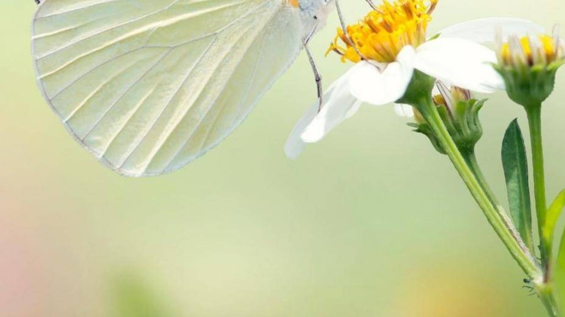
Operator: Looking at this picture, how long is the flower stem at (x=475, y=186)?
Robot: 1.9 centimetres
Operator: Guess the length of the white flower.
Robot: 2.7 centimetres
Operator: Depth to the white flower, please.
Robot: 11.3 centimetres
